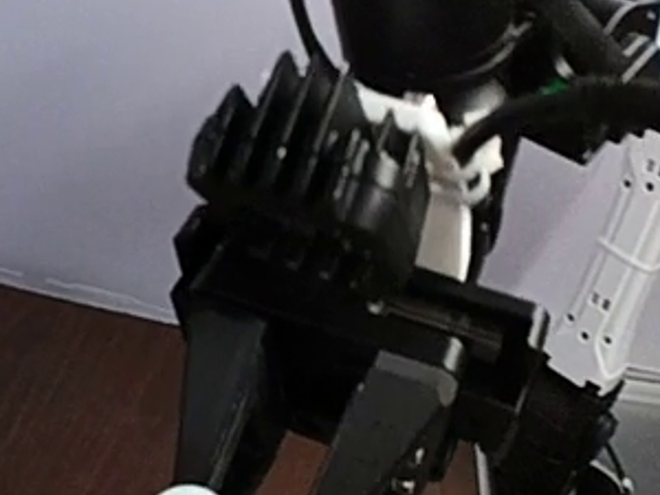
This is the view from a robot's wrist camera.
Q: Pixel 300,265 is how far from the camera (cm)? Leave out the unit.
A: 18.5
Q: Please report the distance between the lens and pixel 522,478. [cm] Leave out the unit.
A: 60.6
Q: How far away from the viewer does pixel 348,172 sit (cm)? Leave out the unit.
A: 11.0
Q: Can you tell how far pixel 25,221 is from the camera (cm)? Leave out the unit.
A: 78.5
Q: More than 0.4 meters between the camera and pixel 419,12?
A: no
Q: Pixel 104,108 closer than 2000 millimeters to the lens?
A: yes
